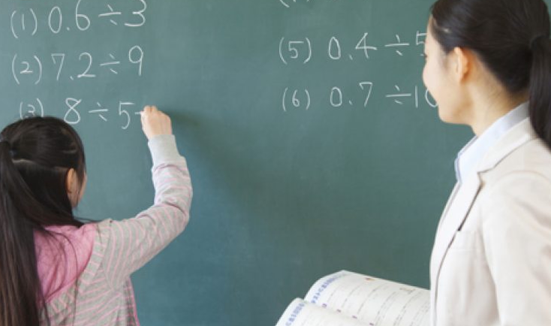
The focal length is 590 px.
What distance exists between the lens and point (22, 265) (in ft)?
4.25

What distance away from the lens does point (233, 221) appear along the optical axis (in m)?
1.83

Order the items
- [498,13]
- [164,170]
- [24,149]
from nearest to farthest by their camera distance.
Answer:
[498,13], [24,149], [164,170]

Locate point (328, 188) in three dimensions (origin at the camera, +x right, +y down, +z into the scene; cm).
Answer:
(16, 8, 177)

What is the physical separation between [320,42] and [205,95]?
388 mm

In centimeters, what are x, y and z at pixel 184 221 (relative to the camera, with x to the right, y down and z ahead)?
(-25, 16, 161)

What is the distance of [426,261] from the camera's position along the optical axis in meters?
1.74

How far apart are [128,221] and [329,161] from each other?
0.63 metres

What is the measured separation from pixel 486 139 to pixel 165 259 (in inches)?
45.8

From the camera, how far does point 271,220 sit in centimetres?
181

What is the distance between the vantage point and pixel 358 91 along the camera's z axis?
1724 millimetres

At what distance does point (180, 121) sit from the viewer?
1.84 meters

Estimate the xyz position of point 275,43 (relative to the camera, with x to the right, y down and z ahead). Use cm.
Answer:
(0, -35, 175)

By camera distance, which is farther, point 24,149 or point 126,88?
point 126,88

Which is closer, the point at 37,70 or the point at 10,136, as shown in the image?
the point at 10,136

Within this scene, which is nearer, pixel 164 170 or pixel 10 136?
pixel 10 136

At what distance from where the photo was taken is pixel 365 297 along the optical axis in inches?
53.5

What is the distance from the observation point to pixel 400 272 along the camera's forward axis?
176 centimetres

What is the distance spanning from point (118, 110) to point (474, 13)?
4.03ft

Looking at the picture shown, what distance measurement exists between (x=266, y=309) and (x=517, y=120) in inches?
41.9

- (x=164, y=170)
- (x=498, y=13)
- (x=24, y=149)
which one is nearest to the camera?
(x=498, y=13)

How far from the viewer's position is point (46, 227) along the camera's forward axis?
1355 millimetres

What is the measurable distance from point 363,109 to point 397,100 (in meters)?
0.10
